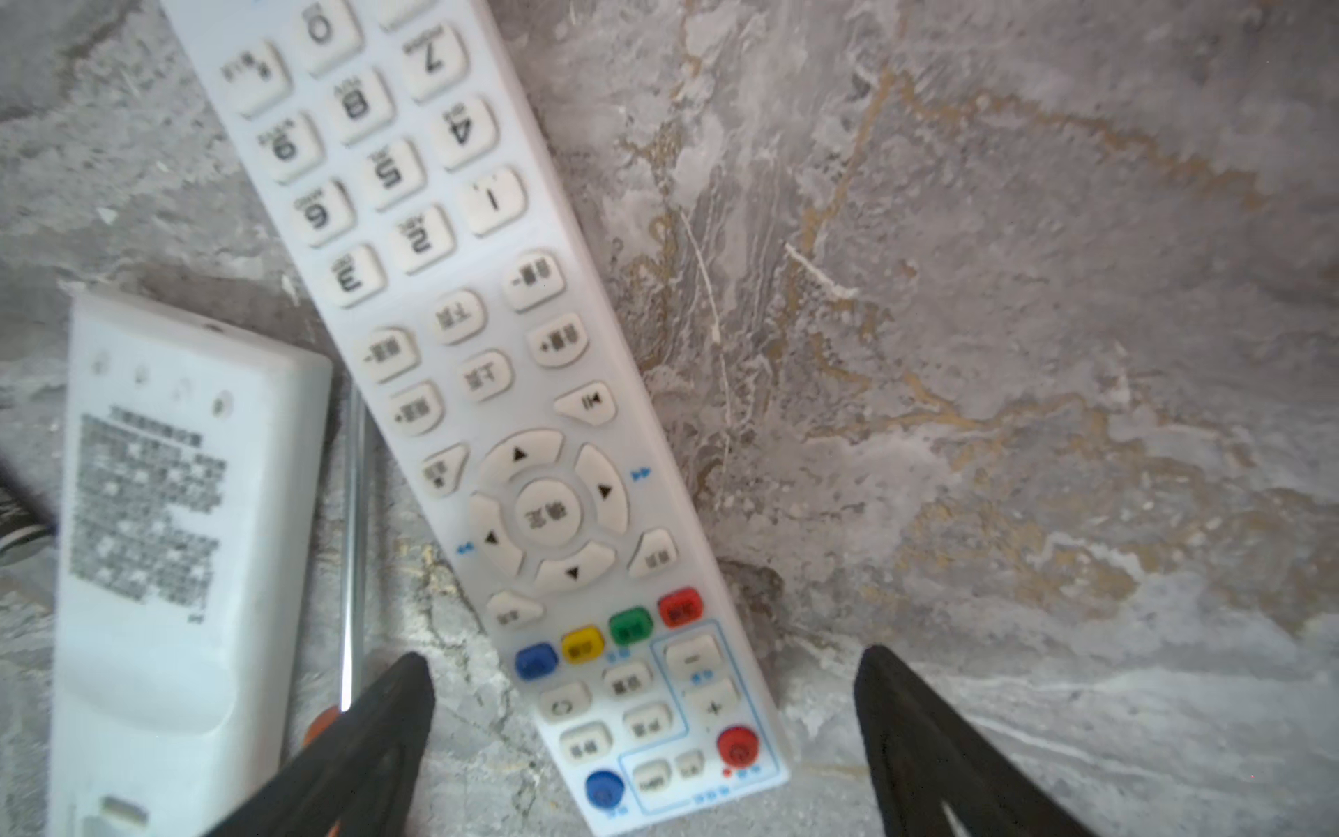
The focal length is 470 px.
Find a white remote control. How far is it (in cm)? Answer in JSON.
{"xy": [369, 100], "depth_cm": 7.5}
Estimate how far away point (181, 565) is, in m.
0.099
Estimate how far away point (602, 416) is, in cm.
8.5
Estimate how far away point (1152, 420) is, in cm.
9.5
